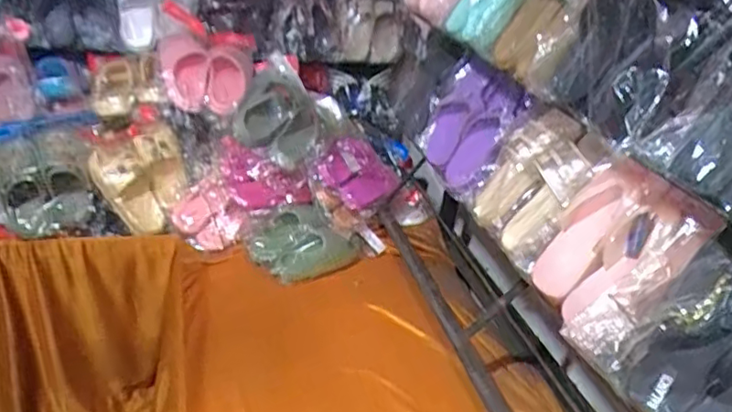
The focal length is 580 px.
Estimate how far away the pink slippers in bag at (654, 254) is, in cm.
72.2
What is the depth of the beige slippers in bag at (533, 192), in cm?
90.9
